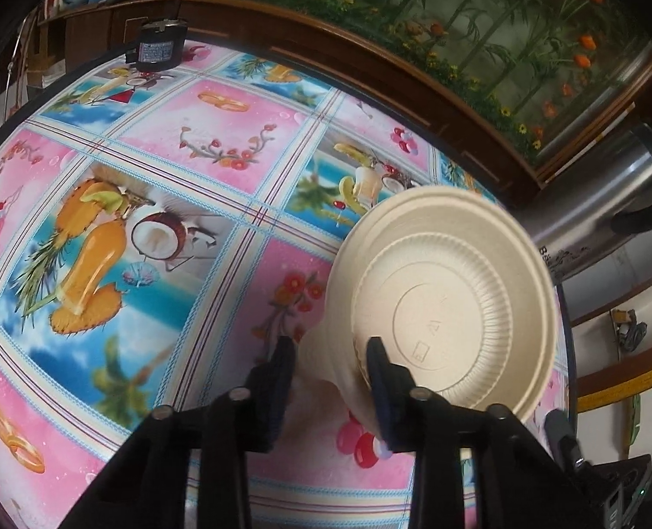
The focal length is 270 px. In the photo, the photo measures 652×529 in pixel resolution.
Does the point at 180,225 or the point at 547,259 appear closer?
the point at 180,225

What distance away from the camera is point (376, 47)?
66.7 cm

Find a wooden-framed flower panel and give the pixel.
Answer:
[485,47]

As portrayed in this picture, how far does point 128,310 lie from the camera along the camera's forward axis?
0.329ft

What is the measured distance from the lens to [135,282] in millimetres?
107

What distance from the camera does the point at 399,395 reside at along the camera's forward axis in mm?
74

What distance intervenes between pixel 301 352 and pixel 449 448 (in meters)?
0.090

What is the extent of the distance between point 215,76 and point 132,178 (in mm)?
166

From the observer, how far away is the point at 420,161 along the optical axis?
0.277 meters

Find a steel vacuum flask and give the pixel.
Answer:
(615,198)

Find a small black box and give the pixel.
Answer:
[158, 52]

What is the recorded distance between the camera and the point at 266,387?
7.9cm

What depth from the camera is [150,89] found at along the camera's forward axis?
0.170 metres

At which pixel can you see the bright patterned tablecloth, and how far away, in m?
(169, 250), 0.123 m

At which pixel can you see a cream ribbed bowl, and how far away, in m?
[455,311], 0.138 m

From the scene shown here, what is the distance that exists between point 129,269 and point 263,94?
21.0 centimetres

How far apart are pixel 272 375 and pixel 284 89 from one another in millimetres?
276

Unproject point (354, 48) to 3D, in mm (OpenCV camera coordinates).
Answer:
(92, -723, 670)

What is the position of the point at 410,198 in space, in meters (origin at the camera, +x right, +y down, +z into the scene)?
(0.039, -0.031, 0.117)

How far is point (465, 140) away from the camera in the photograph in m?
0.856

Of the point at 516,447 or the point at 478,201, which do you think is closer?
the point at 516,447

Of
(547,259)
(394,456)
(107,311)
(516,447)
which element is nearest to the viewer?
(516,447)
